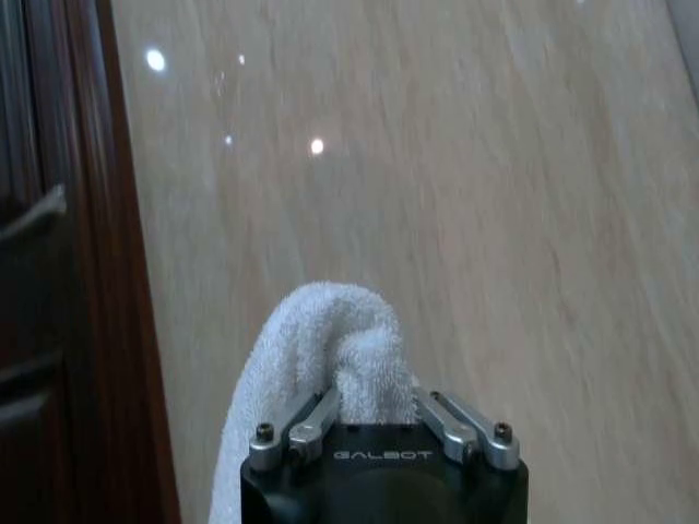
Give the pixel coordinates of the towel. Not visible? Then just say 'none'. Answer: (327, 350)
Please tell me the depth of the spot at pixel (260, 70) as seen from the camera. Measure in cm. Answer: 30.6 cm.
Depth reading at the spot at pixel (252, 294)? Measure in cm. Answer: 28.7 cm from the camera.
